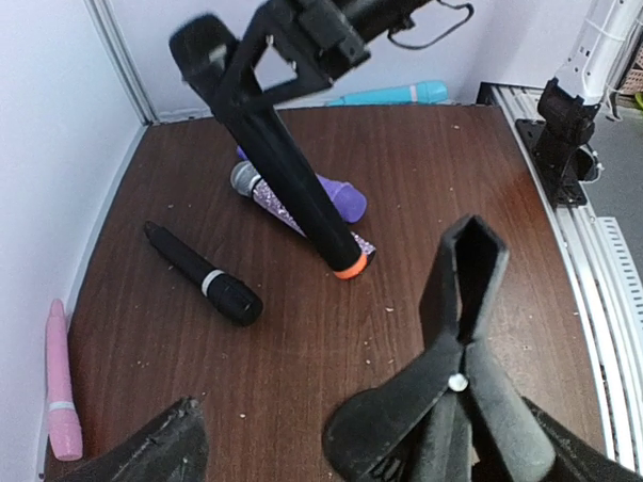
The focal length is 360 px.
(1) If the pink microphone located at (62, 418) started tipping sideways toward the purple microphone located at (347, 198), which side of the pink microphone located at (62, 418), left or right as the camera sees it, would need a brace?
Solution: right
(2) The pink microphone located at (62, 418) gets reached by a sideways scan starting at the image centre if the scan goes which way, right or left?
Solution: left
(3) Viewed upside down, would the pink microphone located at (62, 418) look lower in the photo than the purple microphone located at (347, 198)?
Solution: no
